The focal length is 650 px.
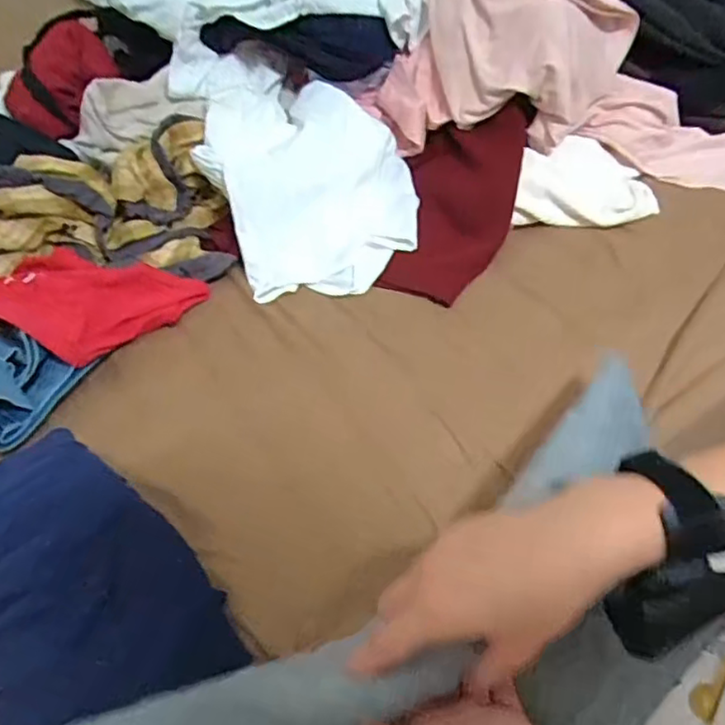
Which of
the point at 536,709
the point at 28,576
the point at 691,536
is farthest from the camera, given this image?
the point at 28,576

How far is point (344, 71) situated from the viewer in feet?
2.58

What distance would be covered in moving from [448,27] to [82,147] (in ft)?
1.40

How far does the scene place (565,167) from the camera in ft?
2.28

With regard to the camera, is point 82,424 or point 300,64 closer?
point 82,424

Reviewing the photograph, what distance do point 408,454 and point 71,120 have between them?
1.899ft

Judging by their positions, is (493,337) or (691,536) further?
(493,337)

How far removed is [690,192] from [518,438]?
1.279ft

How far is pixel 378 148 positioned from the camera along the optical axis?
744 mm

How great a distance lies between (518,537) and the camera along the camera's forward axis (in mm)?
336

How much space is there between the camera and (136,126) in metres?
0.73

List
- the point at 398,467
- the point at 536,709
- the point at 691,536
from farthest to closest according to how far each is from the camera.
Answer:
the point at 398,467
the point at 536,709
the point at 691,536

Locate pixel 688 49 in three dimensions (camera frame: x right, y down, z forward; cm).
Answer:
(37.0, -35.5, 73.3)

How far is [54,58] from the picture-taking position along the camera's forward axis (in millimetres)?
770

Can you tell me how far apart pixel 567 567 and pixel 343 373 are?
309 millimetres

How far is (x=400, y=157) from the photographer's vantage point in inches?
29.78

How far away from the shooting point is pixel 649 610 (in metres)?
0.33

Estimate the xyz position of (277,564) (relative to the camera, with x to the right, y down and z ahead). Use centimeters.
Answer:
(-6.3, 14.9, 47.7)

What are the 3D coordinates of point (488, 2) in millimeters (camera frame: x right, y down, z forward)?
(132, -376, 675)

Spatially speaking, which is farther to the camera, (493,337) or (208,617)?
(493,337)

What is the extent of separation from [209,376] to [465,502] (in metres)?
0.27

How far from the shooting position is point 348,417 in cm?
55.7

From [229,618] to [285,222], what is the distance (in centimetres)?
38.8
